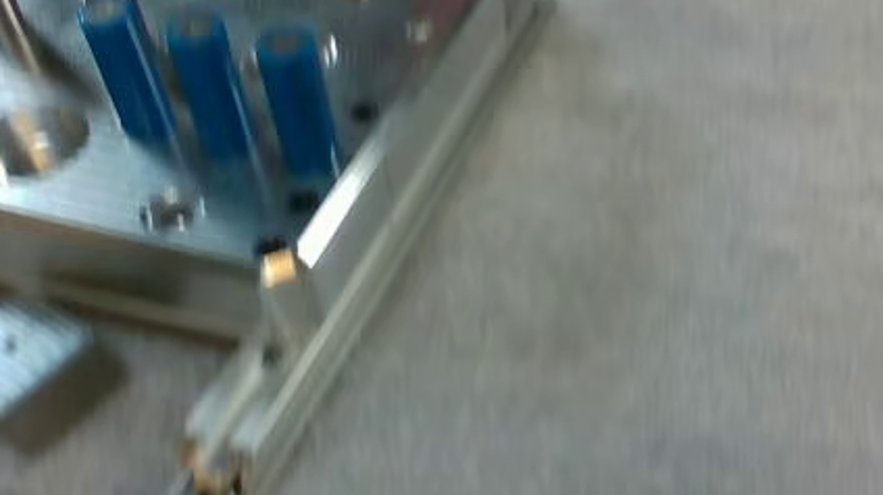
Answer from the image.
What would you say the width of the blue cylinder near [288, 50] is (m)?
0.017 m
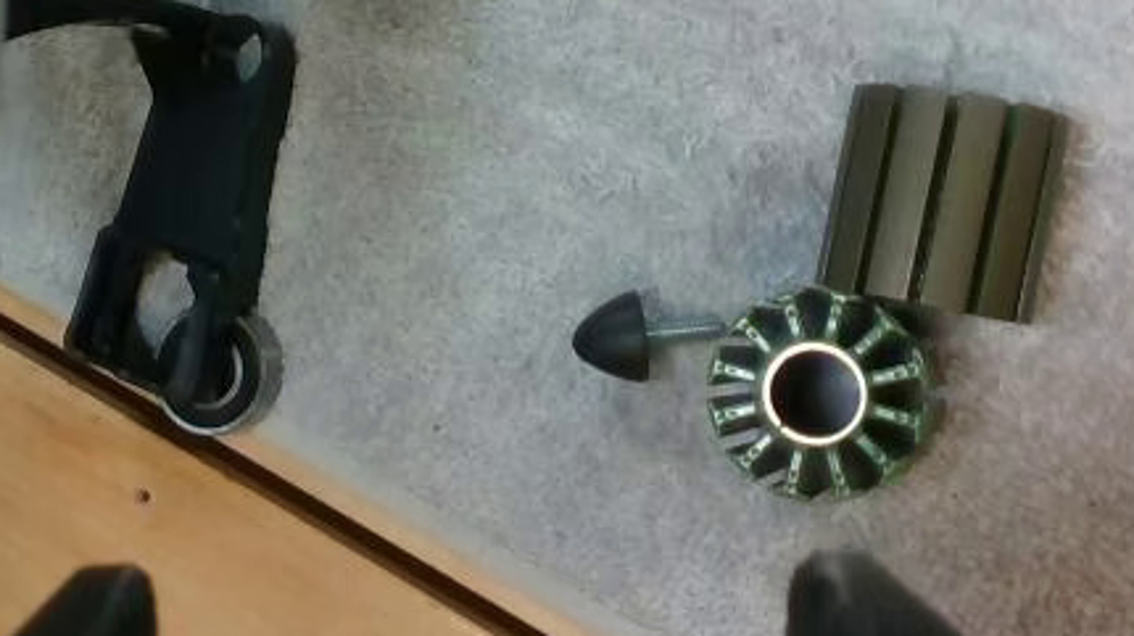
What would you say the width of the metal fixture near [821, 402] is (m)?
0.040 m
